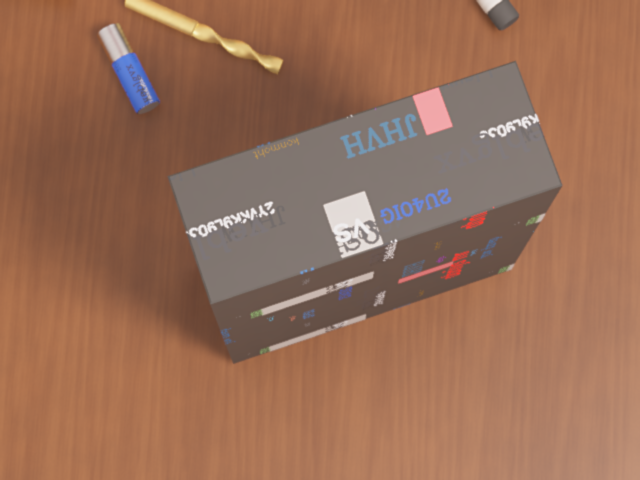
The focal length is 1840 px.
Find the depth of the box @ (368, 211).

That's 30.8 inches.

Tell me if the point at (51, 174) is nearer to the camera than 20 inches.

no

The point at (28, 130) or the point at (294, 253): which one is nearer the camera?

Closer: the point at (294, 253)

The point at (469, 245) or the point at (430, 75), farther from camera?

I'd go with the point at (430, 75).

